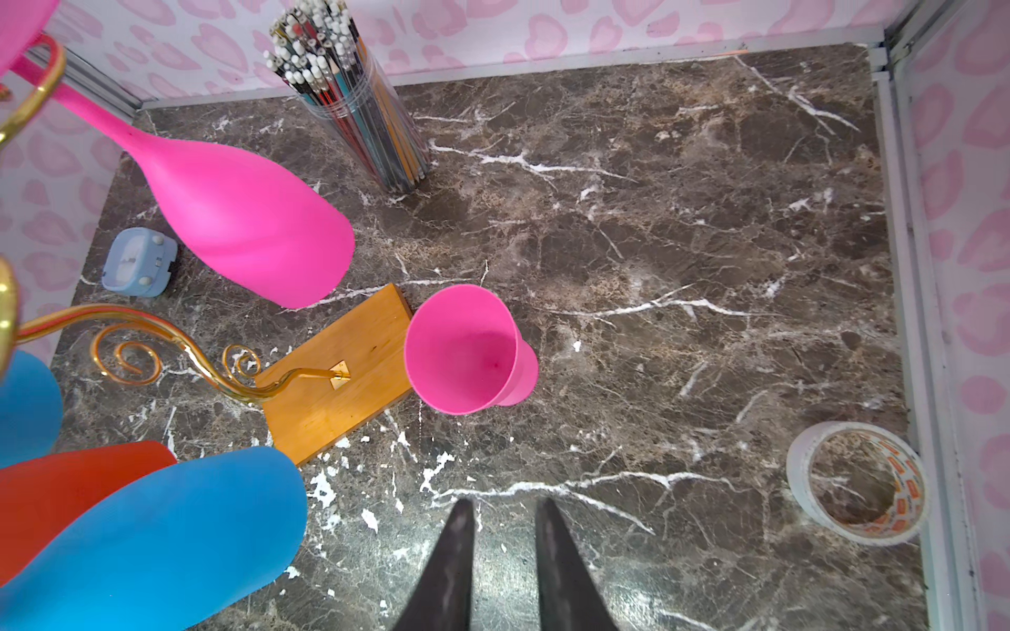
Measure the width of the pencil cup @ (370, 121) from the image.
(a) 3.1 inches
(b) 2.1 inches
(a)
Which of these two is further from the camera: the small blue timer @ (142, 253), the pencil cup @ (370, 121)?
(a) the pencil cup
(b) the small blue timer
(b)
how far away is the small blue timer @ (142, 253) from the pencil cup @ (370, 121)
(a) 49.8 inches
(b) 15.9 inches
(c) 28.1 inches
(b)
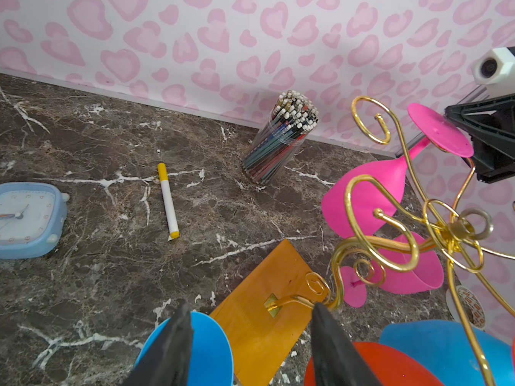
Which of these two is further from the camera: the white-and-yellow marker @ (161, 166), the clock @ (15, 225)?
(a) the clock
(b) the white-and-yellow marker
(b)
how far away is the pencil cup @ (294, 115) from the white-and-yellow marker @ (161, 166)
(a) 2.8 inches
(b) 5.4 inches
(c) 10.3 inches
(c)
